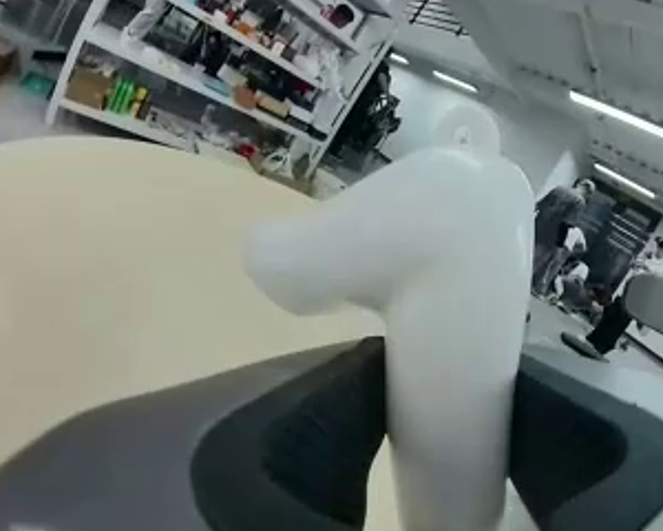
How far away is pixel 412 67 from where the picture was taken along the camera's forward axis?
5.081 metres

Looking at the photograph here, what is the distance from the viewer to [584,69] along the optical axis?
101.03 inches

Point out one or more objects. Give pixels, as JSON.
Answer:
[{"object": "white soap dish", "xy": [445, 282]}]

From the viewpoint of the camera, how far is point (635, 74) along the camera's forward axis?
6.452ft

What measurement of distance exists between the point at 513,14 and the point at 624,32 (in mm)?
1362

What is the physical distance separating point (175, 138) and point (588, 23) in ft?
11.558

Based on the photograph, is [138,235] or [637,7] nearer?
[138,235]

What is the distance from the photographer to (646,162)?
3.416 metres

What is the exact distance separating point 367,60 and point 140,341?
2.912 meters

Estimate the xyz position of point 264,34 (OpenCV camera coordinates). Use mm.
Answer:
(-563, -1563, 2022)

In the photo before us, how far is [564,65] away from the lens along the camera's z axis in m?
2.783

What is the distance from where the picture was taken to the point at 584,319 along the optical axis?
14.928 feet

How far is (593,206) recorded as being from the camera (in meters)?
4.454

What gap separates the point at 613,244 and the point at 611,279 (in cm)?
62.3

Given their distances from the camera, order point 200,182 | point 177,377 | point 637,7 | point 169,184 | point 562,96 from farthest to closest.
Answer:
point 562,96 > point 637,7 > point 200,182 > point 169,184 > point 177,377

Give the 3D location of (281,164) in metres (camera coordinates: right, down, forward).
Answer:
(-0.392, -0.734, 2.469)

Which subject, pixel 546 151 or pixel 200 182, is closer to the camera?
pixel 200 182

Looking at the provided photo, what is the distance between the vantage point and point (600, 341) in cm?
315.1
